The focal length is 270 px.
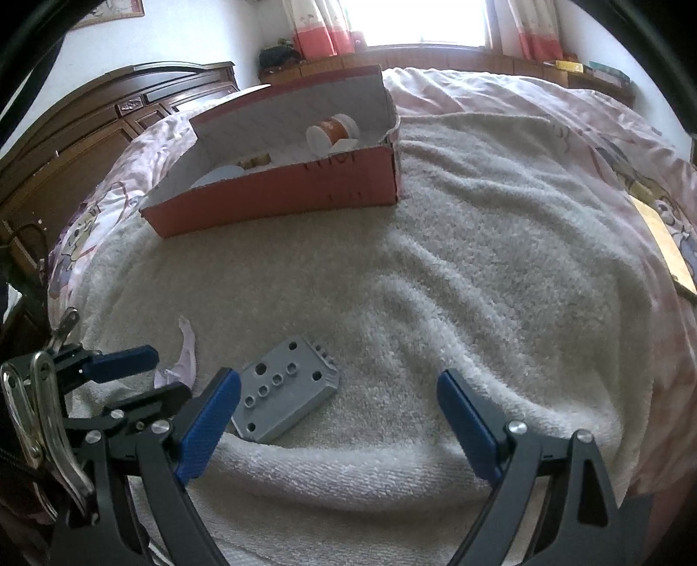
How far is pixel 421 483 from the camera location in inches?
3.30

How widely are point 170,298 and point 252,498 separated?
0.180 m

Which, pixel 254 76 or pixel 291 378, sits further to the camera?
pixel 254 76

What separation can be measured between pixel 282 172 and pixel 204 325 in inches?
5.00

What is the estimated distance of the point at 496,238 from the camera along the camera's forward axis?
157 millimetres

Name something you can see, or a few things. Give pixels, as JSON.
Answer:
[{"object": "yellowish flat strip", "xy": [664, 244]}, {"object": "pink bedspread", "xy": [501, 92]}]

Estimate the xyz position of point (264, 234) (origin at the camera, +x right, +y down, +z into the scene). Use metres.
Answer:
(-0.061, -0.053, 0.214)

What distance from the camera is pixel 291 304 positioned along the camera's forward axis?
6.60 inches

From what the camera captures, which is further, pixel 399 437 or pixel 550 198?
pixel 550 198

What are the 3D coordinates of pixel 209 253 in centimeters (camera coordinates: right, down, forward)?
(-11.6, -4.0, 22.1)

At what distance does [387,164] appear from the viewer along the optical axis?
0.171 m

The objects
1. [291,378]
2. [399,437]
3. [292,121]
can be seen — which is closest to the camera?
[399,437]

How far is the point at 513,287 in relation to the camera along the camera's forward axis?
13.5 centimetres

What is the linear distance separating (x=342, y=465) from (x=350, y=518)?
2.9cm

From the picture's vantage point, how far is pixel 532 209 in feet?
0.508

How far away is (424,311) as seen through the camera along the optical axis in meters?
0.143

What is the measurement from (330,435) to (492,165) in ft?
0.858

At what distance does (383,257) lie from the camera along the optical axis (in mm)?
171
